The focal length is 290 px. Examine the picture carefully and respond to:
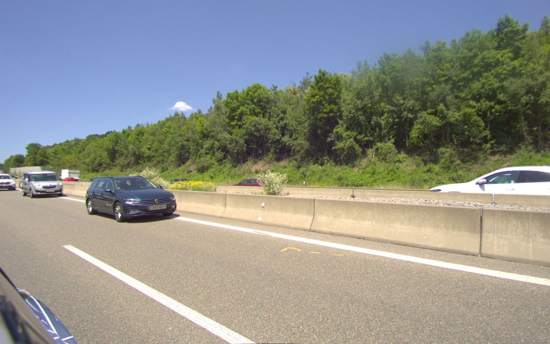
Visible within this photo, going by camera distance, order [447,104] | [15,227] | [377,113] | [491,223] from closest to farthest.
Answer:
1. [491,223]
2. [15,227]
3. [447,104]
4. [377,113]

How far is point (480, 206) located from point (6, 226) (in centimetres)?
1283

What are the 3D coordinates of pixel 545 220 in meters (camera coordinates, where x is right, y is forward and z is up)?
(4.35, 4.53, -0.76)

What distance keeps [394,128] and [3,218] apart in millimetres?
36929

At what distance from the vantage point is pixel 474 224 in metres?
5.11

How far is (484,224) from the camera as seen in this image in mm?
4958

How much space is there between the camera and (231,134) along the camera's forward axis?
5565 cm

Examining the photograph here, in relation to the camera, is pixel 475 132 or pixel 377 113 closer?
pixel 475 132

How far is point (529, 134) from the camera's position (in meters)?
29.4

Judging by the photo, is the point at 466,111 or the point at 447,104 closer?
the point at 466,111

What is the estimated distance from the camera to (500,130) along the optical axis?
95.4ft

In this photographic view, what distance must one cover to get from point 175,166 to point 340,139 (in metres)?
41.7

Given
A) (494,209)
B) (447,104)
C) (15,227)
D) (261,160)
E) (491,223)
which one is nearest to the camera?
(491,223)

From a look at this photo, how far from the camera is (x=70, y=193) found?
21.3 meters

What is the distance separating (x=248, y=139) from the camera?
2009 inches

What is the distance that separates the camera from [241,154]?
53277 millimetres

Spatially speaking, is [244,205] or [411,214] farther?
[244,205]

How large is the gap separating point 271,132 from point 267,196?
37.2m

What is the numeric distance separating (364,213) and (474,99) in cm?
3102

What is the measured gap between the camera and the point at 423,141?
107ft

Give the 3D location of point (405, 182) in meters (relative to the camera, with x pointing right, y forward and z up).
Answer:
(14.33, 30.40, -1.15)

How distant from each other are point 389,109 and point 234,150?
26.2 m

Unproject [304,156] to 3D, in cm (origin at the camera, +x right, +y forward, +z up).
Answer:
(514, 4333, 207)
